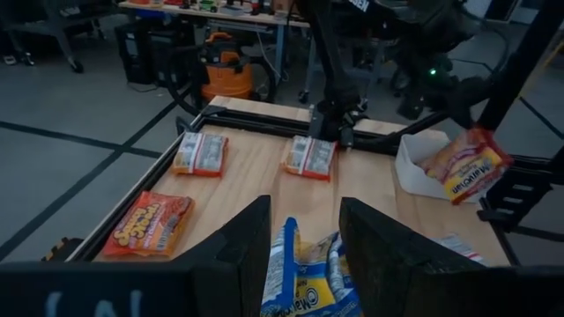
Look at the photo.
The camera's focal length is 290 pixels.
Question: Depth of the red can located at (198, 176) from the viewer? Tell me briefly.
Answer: This photo doesn't show any red can.

Question: Is the surface at (41, 170) at less than 100 in from the camera? Write 1 for yes and 0 for no.
Answer: 1

